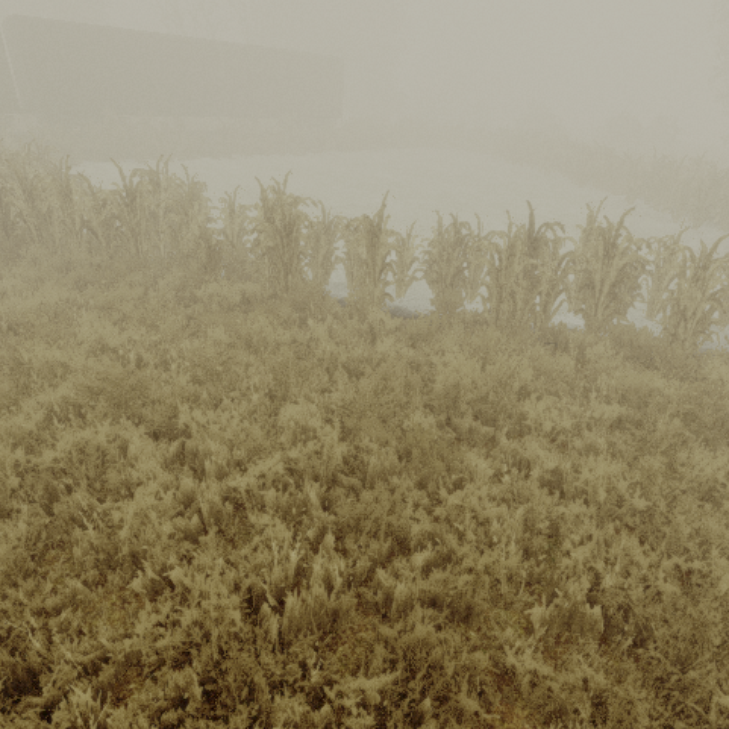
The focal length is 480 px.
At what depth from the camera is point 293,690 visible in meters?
2.79

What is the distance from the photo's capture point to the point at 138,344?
19.7ft

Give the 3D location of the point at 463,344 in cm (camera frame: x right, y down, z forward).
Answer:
(129, -27, 630)

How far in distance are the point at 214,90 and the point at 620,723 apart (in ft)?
103

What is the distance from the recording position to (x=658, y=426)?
465cm

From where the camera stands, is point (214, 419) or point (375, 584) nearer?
point (375, 584)

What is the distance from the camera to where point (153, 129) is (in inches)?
893

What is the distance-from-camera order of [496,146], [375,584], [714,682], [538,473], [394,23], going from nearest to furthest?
1. [714,682]
2. [375,584]
3. [538,473]
4. [496,146]
5. [394,23]

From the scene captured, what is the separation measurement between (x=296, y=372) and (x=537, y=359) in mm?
3150

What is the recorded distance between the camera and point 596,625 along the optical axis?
10.7ft

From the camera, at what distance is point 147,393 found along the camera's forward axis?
4.93 metres

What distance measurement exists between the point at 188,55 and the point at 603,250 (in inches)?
1051

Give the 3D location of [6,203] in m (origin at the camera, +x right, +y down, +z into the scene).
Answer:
(-6.43, -2.91, 8.75)

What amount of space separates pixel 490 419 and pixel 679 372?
9.21 feet

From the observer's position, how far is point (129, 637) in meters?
3.24

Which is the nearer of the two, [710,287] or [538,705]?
[538,705]

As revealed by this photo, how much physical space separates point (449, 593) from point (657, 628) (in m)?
1.35

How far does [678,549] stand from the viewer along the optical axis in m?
3.77

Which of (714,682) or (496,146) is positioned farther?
(496,146)

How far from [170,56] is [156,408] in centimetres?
2677

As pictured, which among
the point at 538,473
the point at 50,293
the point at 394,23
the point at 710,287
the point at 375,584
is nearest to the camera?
the point at 375,584

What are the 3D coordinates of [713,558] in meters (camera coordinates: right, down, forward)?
(2.56, 1.41, 3.57)
